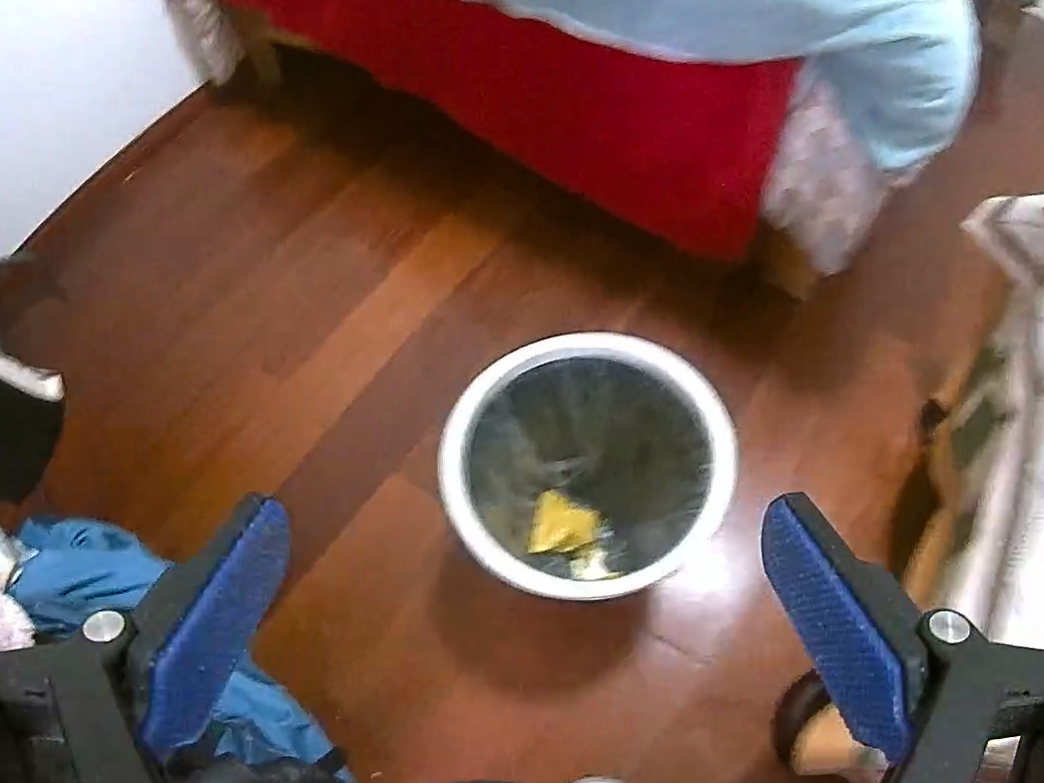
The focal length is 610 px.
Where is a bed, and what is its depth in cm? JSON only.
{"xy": [517, 65], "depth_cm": 82.6}
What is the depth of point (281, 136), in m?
1.286
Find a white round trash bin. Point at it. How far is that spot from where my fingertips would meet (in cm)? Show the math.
Where the fingertips would meet: at (523, 483), depth: about 13.1 cm
White round trash bin: at (462, 443), depth: about 53.0 cm
Forward = object depth - fingertip depth = 53.0 - 13.1 = 39.9 cm
Right of the fingertips: about -5.4 cm
Down from the fingertips: about 7.1 cm
Straight-line distance = sqrt(forward^2 + right^2 + down^2) = sqrt(39.9^2 + (-5.4)^2 + 7.1^2) = 40.9 cm
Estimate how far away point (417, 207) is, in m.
1.094
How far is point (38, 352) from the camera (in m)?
0.992
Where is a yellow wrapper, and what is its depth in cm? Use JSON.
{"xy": [563, 524], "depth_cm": 68.4}
